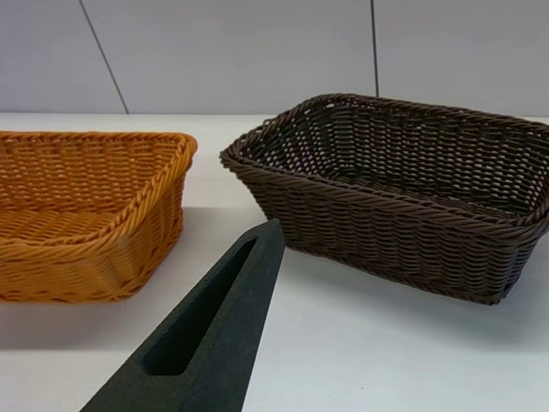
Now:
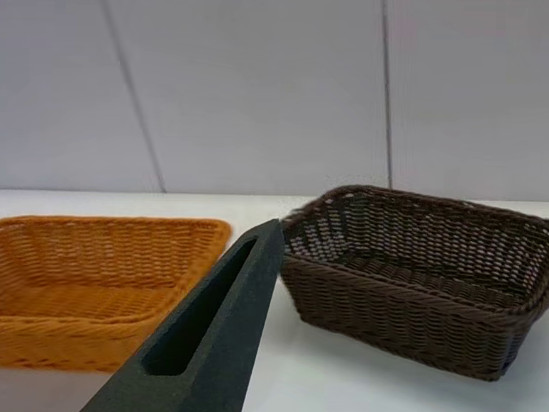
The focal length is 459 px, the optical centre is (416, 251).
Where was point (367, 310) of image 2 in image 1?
[351, 228]
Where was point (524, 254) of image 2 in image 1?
[527, 167]
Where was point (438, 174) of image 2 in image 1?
[430, 87]
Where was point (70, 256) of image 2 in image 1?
[15, 178]
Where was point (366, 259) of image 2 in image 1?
[351, 178]
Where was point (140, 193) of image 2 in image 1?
[101, 114]
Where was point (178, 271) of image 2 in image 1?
[140, 193]
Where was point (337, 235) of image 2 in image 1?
[318, 151]
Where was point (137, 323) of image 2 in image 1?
[83, 244]
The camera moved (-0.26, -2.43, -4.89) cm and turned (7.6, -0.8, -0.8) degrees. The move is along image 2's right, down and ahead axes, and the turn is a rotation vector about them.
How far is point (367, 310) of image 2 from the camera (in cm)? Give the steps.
Match in image 1: (351, 228)
Lens distortion: small
With the camera's turn undone = (351, 228) rotated by (-7.6, 0.8, 0.8) degrees = (357, 288)
Shift in y = 288 - 310 = -22 px
Pixels from centre = 288 - 251 = 37 px
Depth = (focal length * move down - pixels from centre * move ahead) / shift = (459 * (-2.43) - 37 * (-4.89)) / (-22) = (-1115.37 - (-180.93)) / (-22) = -934.44 / (-22) = 42.5 cm
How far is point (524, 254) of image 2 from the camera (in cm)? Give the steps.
Match in image 1: (527, 167)
Lens distortion: small
With the camera's turn undone = (527, 167) rotated by (-7.6, 0.8, 0.8) degrees = (533, 230)
Shift in y = 230 - 254 = -24 px
Pixels from centre = 230 - 251 = -21 px
Depth = (focal length * move down - pixels from centre * move ahead) / shift = (459 * (-2.43) - (-21) * (-4.89)) / (-24) = (-1115.37 - 102.69) / (-24) = -1218.06 / (-24) = 50.8 cm
